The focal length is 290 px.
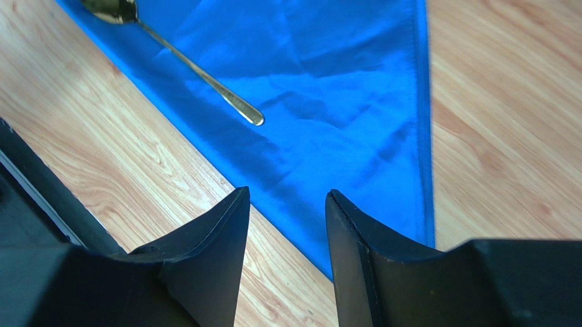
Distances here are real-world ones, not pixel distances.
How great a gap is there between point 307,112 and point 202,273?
0.185 meters

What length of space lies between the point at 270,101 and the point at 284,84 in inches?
0.71

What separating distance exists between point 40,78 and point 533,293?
0.377 meters

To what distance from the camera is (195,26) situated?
26.0cm

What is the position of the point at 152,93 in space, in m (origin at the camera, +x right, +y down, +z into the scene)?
(-0.121, -0.062, 0.260)

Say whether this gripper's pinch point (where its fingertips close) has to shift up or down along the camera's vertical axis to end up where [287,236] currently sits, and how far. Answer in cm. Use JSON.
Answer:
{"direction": "down", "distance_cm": 4.4}

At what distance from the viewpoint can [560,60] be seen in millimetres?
216

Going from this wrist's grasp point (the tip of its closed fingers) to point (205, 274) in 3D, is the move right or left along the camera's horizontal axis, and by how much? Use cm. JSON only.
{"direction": "left", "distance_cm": 2.1}

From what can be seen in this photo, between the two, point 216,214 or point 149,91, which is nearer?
point 216,214

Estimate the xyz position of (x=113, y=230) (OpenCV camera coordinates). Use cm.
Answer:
(-15.7, 6.2, 26.3)

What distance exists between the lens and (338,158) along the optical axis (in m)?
0.236

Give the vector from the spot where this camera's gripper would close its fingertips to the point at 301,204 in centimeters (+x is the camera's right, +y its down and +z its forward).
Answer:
(1.2, 1.7, 8.8)

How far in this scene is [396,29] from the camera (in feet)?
0.764

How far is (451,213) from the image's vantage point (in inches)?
8.76

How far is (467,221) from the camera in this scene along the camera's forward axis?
0.221 metres

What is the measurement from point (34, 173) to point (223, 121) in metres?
0.205

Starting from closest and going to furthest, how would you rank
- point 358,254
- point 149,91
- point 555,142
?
point 358,254 → point 555,142 → point 149,91

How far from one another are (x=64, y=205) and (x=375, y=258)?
0.332m

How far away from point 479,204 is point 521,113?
7.5cm

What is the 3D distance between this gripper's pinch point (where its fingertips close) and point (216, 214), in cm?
5.0

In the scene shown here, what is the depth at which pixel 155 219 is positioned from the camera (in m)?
0.257

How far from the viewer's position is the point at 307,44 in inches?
9.59

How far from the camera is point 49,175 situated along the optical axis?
0.285 metres

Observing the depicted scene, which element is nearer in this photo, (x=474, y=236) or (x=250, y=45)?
(x=474, y=236)

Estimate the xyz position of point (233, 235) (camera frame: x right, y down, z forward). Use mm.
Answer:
(-20, 28, 112)

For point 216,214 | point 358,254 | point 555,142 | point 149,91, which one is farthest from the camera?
point 149,91
